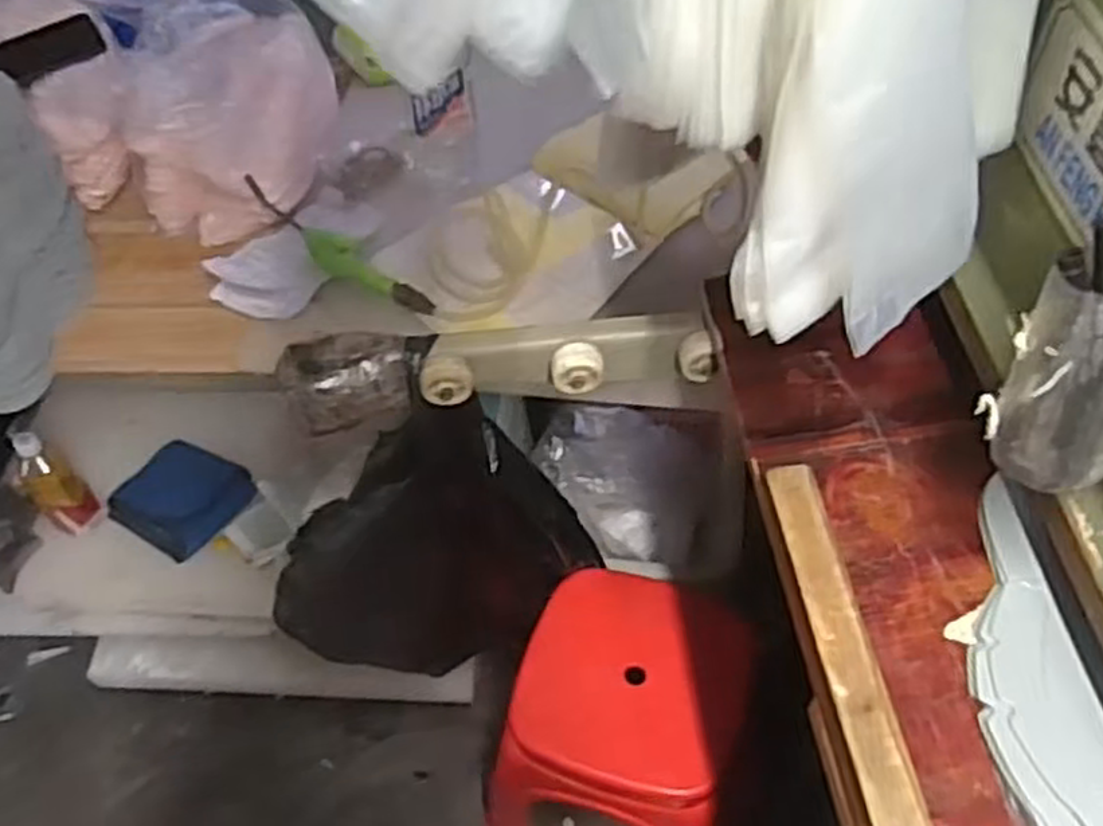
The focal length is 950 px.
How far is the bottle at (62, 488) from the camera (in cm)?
132.9
